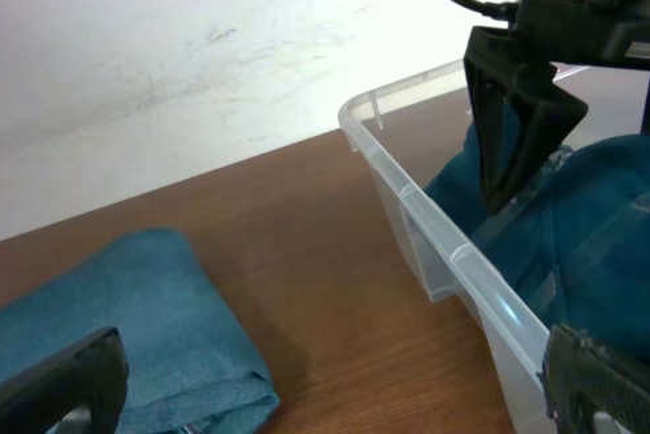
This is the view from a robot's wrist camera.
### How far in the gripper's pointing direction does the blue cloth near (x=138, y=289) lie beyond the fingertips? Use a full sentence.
In the pointing direction, the distance still to close between the jaws and the blue cloth near (x=138, y=289) is 19.5 centimetres.

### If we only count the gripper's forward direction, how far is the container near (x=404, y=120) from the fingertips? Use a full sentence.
Moving straight along its axis, the tool tip reaches the level of the container near (x=404, y=120) after 24.7 centimetres.

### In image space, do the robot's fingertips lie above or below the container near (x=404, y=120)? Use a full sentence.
In the photo, the robot's fingertips are below the container near (x=404, y=120).

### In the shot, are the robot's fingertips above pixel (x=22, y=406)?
Yes.

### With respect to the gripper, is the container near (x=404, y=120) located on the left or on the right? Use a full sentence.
To bring the tool in line with the container near (x=404, y=120), nudge it right.

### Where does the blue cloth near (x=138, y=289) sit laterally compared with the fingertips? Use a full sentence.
Lining my fingers up with the blue cloth near (x=138, y=289) takes a sideways move of 15.5 centimetres to the left.

